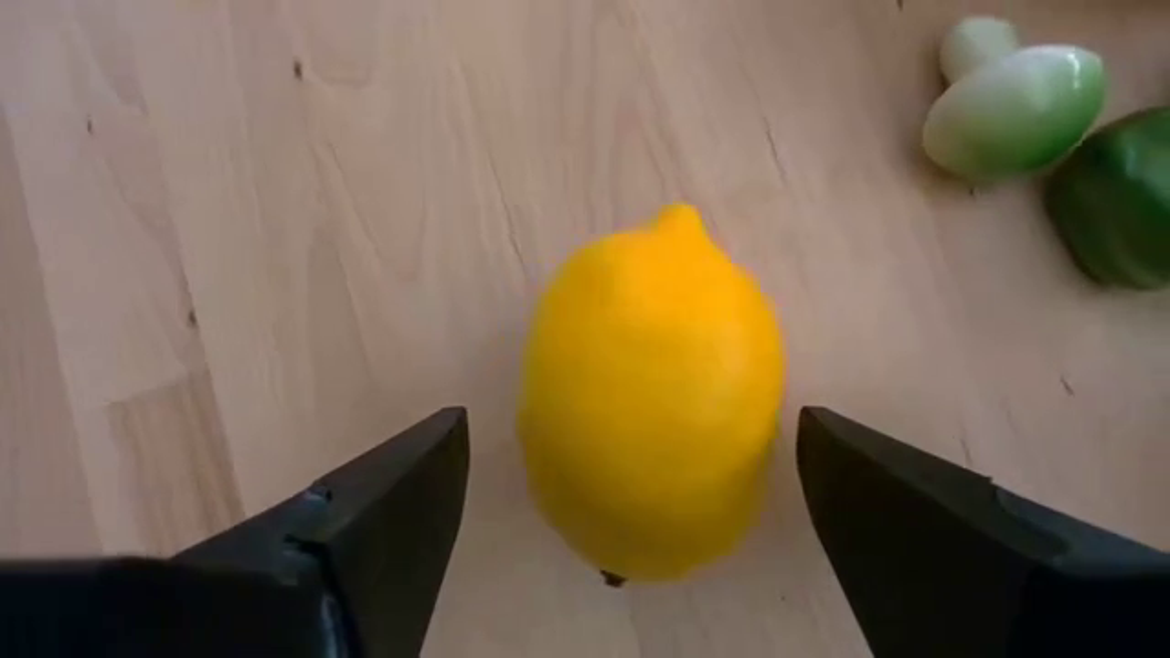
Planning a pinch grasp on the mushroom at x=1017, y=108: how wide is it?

2.5 centimetres

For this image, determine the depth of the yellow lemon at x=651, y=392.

9.6 centimetres

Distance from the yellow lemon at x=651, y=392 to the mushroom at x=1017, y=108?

8.7 centimetres

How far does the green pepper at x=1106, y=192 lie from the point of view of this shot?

11.2 centimetres

